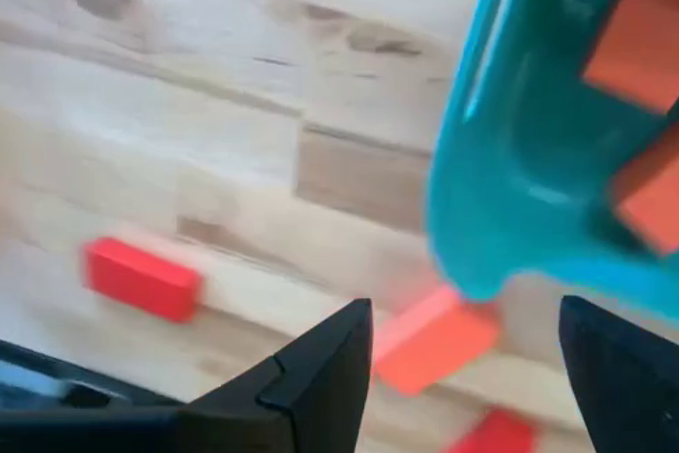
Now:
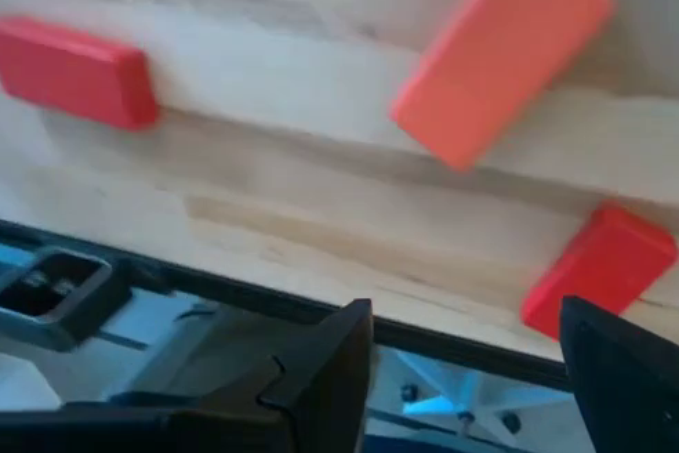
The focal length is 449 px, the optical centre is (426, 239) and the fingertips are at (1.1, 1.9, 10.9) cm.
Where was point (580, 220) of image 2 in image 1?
[477, 416]
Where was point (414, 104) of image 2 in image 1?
[390, 359]
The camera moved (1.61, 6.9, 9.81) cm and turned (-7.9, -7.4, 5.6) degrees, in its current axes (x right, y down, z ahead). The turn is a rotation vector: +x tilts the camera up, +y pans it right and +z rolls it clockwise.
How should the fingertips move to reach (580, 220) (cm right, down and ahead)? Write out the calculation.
In image 1: (477, 416)
Lens distortion: small
With the camera's turn undone = (477, 416) rotated by (7.9, 7.4, -5.6) degrees = (547, 343)
Parallax in y = 343 - 220 = 123 px
Pixels from centre = 343 - 239 = 104 px
Depth = (focal length * move down - pixels from centre * move ahead) / parallax = (449 * 6.9 - 104 * 9.81) / 123 = (3098.1 - 1020.24) / 123 = 2077.86 / 123 = 16.9 cm
Right of the camera = (x - centre x) * depth / focal length = (580 - 426) * 16.9 / 449 = 5.8 cm
Down from the camera = (y - centre y) * depth / focal length = (220 - 239) * 16.9 / 449 = -0.7 cm
Offset = (right, down, depth) - fingertips = (5.8, -0.7, 16.9) - (1.1, 1.9, 10.9) = (4.7, -2.6, 6.0) cm
Would the fingertips close on that exact spot? no
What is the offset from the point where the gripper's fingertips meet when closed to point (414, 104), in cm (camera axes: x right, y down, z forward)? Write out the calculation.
In image 1: (390, 359)
Lens distortion: small
With the camera's turn undone = (390, 359) rotated by (7.9, 7.4, -5.6) degrees = (457, 295)
Parallax in y = 295 - 104 = 191 px
Pixels from centre = 295 - 239 = 56 px
Depth = (focal length * move down - pixels from centre * move ahead) / parallax = (449 * 6.9 - 56 * 9.81) / 191 = (3098.1 - 549.36) / 191 = 2548.74 / 191 = 13.3 cm
Right of the camera = (x - centre x) * depth / focal length = (414 - 426) * 13.3 / 449 = -0.4 cm
Down from the camera = (y - centre y) * depth / focal length = (104 - 239) * 13.3 / 449 = -4.0 cm
Offset = (right, down, depth) - fingertips = (-0.4, -4.0, 13.3) - (1.1, 1.9, 10.9) = (-1.5, -5.9, 2.4) cm
Would the fingertips close on that exact spot? no
